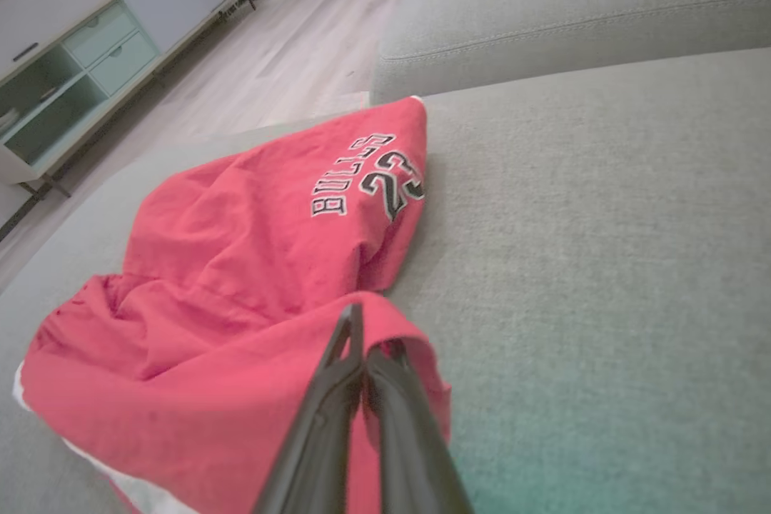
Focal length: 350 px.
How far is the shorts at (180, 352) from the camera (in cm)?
18.0
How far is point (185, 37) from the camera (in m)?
2.096
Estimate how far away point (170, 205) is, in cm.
22.6
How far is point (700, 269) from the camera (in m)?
0.134
